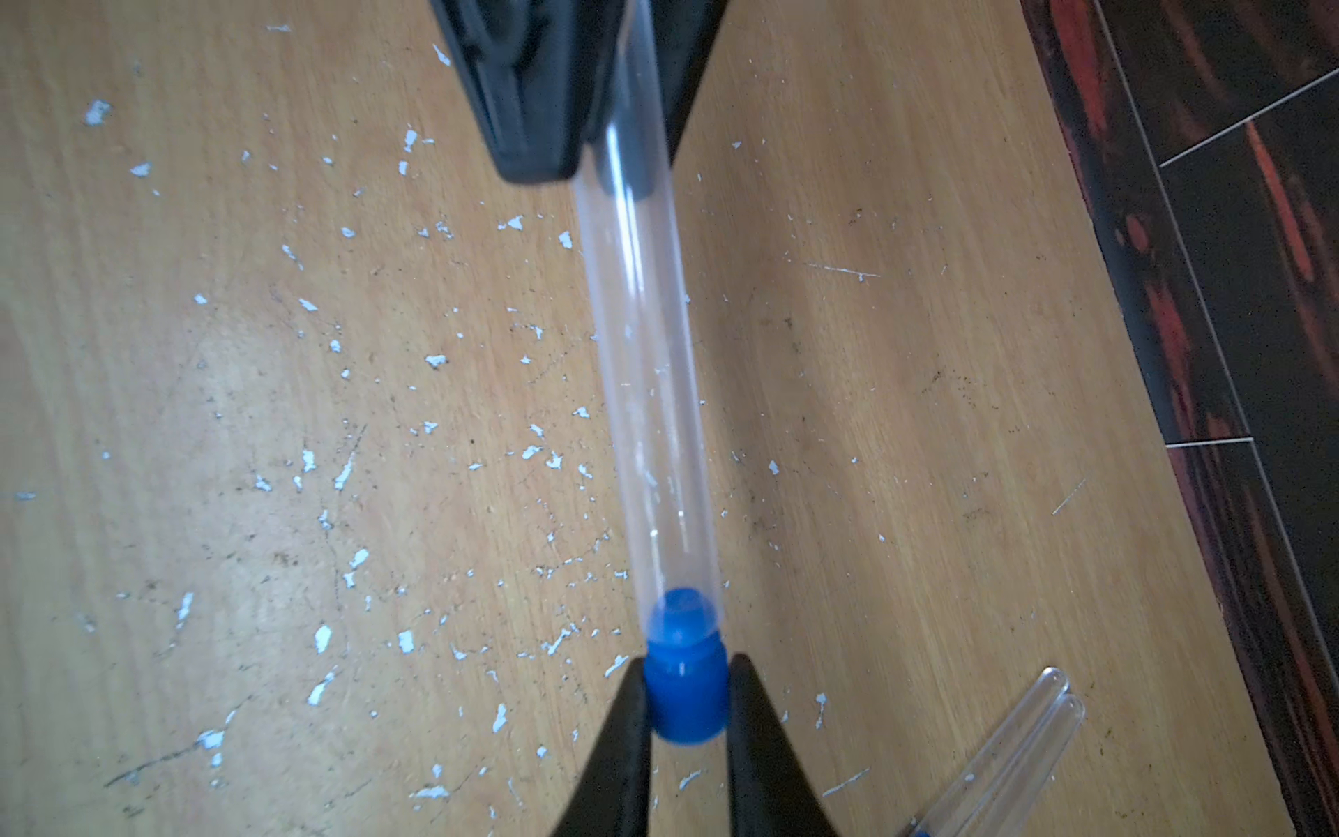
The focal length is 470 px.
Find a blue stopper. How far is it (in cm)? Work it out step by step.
Position in the image: (685, 697)
Edges: (644, 667), (728, 665)
Size in pixels = √((728 - 644)² + (667 - 665)²) = 84 px
Physical size ≈ 1.5 cm
Distance = focal length × physical size / size in pixels = 470 × 1.5 / 84 = 8.4 cm
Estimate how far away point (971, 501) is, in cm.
31.4
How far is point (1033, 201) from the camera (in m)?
0.40
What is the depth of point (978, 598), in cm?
30.0
